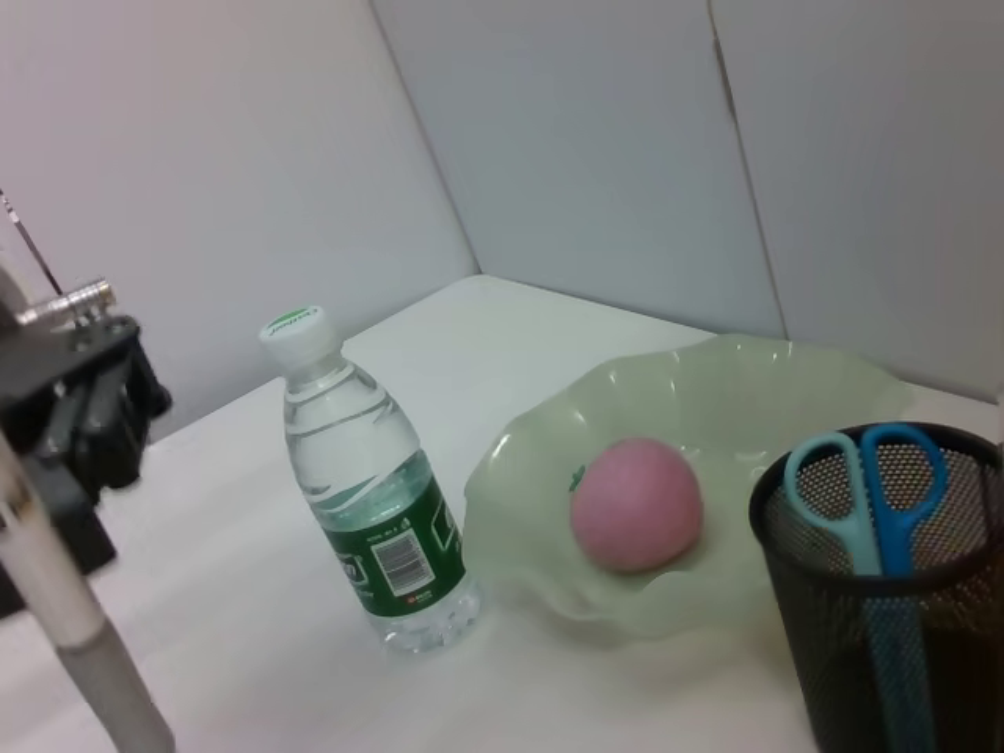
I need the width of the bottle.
about 0.058 m
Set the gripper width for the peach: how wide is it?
about 0.064 m
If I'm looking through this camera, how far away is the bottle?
about 0.434 m
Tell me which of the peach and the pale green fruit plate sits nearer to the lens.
the peach
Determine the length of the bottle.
about 0.181 m
